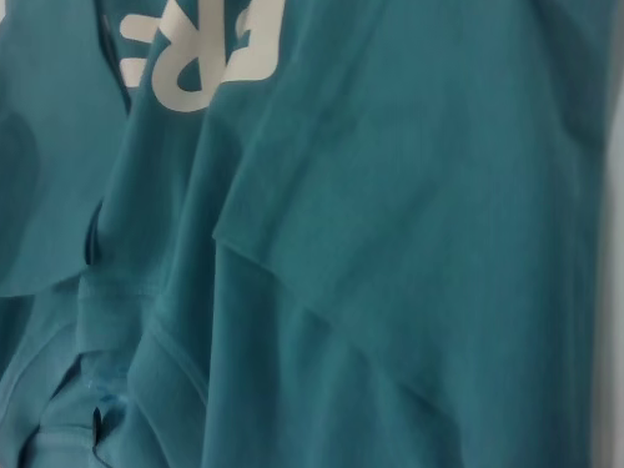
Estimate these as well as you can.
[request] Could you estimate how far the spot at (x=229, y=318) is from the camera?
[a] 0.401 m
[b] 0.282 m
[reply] [b]
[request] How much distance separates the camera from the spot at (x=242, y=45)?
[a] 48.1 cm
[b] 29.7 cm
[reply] [b]
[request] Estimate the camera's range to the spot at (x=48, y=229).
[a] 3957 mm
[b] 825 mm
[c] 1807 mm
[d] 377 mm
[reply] [d]
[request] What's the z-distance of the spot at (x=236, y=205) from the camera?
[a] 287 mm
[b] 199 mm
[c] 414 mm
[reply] [a]
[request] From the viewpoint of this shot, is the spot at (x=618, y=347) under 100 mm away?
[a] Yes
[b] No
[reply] [b]
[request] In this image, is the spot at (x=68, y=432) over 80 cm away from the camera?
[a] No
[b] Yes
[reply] [a]
